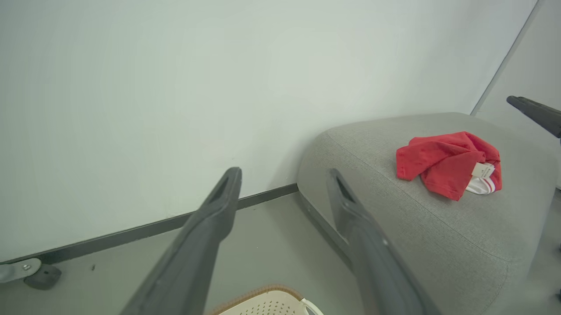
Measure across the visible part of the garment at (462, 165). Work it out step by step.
Real size: about 20.8 cm
Edge pixels: (397, 173), (499, 161)
Apparent size = sqrt((499 - 397)^2 + (173 - 161)^2) = 103 px
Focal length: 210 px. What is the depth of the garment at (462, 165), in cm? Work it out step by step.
Distance from the camera = focal length * real size / apparent size = 210 * 20.8 / 103 = 42.4 cm
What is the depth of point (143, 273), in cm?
52.3
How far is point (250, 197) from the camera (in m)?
0.751
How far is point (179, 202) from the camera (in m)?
0.602
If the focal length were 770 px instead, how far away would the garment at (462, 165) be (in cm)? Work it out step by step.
Distance from the camera = focal length * real size / apparent size = 770 * 20.8 / 103 = 155.5 cm
